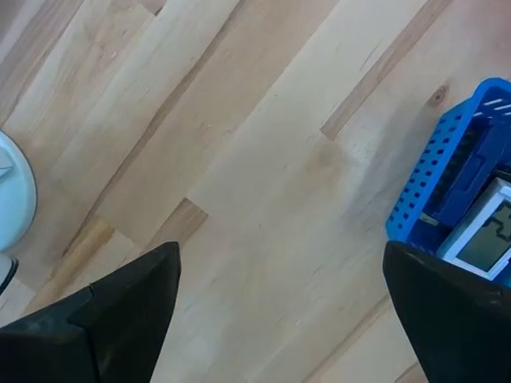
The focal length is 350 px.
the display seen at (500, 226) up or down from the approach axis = down
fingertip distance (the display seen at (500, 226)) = 171 mm
